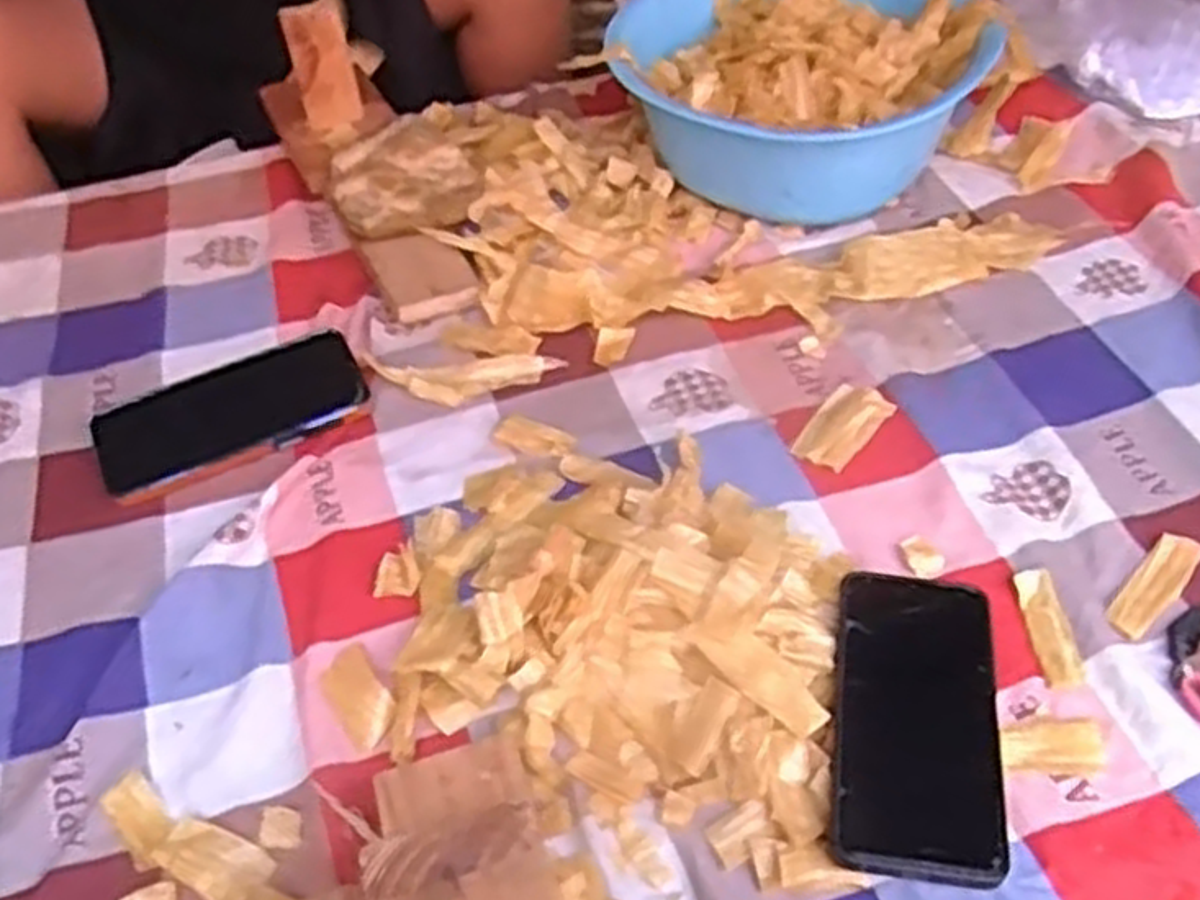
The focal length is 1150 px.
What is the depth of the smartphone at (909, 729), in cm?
55.5
